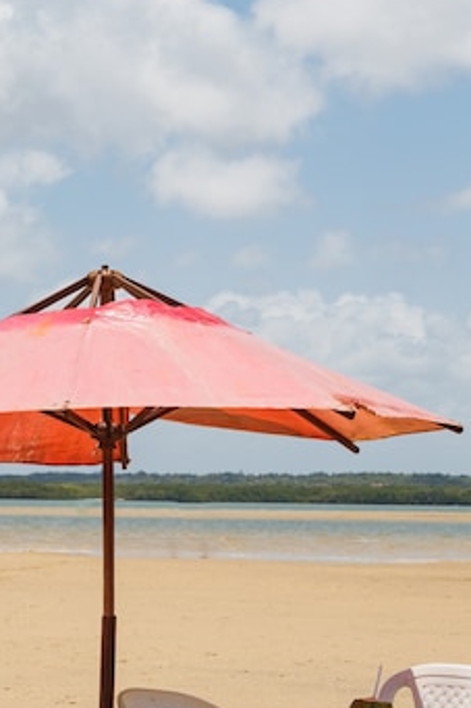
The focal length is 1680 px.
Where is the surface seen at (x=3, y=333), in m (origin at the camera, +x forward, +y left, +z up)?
(6.37, 0.88, 0.08)

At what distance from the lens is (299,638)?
1903 cm

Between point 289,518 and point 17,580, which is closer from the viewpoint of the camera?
point 17,580

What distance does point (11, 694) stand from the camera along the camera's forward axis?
544 inches

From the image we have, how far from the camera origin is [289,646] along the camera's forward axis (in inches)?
713

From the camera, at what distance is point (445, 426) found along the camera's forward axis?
6669mm

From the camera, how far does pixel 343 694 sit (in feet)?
47.4

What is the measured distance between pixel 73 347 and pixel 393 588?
22743 millimetres

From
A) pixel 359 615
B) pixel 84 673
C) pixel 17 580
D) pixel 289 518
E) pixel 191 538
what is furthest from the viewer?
pixel 289 518

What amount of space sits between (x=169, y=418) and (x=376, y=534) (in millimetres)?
50858

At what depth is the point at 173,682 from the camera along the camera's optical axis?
15.1 metres

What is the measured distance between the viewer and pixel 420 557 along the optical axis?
136ft

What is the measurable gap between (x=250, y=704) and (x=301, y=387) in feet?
26.7

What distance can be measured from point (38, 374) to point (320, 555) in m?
36.3

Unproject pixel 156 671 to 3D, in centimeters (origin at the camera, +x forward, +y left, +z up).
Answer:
(1589, 75, -302)

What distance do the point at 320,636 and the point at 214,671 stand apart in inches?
148

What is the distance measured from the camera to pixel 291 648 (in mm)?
17918

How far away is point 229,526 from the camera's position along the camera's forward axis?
65.2 m

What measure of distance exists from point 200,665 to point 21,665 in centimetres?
175

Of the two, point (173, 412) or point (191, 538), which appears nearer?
point (173, 412)

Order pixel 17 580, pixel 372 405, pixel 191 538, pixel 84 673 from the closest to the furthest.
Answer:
pixel 372 405, pixel 84 673, pixel 17 580, pixel 191 538

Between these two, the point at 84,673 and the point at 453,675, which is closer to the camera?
the point at 453,675

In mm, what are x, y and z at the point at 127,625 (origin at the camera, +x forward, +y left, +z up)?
(20054, 1293, -3263)
